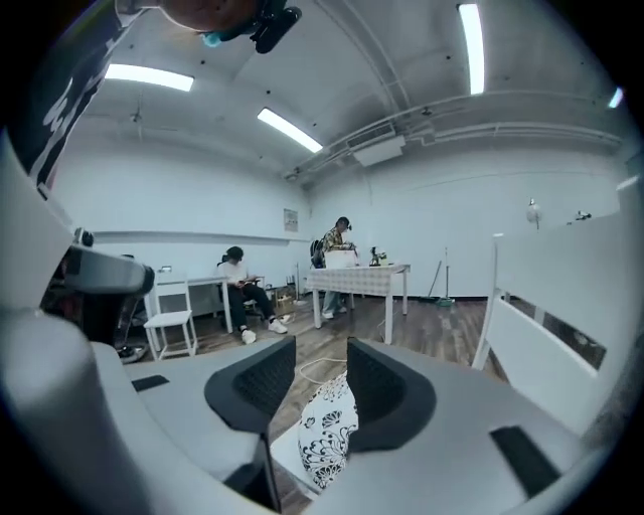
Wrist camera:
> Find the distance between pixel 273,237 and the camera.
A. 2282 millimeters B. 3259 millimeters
B
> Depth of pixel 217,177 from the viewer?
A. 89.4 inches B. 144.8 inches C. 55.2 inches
A
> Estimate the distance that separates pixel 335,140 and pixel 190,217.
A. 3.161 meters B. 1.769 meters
A
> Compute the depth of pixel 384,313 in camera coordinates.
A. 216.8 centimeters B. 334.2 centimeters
A
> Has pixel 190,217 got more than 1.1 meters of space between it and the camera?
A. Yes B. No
A
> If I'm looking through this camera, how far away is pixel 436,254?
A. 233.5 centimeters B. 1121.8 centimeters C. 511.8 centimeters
A
